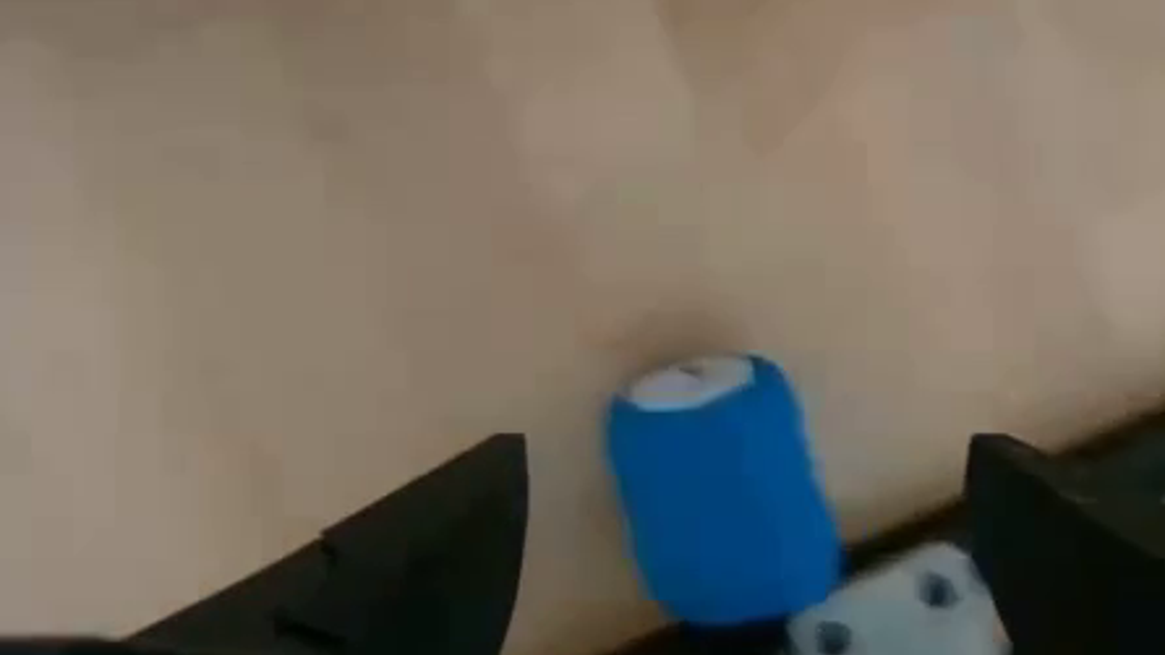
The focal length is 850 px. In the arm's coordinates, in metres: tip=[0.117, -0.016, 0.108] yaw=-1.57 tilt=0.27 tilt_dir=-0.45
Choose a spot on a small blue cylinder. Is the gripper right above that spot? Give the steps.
Small blue cylinder: at (717, 489)
Going straight down, the gripper lands at: (648, 340)
Gap right in the picture ≈ 0.012 m
Gap up in the picture ≈ -0.028 m
Picture right, in the arm's axes = (cos(yaw), sin(yaw)) = (cos(-1.57), sin(-1.57)) = (0.001, -1.000)
Picture up, in the arm's axes = (-sin(yaw), cos(yaw)) = (1.000, 0.001)
Move = gap right × picture right + gap up × picture up = 0.012 × (0.001, -1.000) + (-0.028) × (1.000, 0.001) = (-0.028, -0.012) m
New position = tip + move = (0.117, -0.016) + (-0.028, -0.012) = (0.089, -0.028) m
Distance to move = √((-0.028)² + (-0.012)²) = 0.030 m
Lined up (within 0.02 m)? 0.030 ≥ 0.02, so no
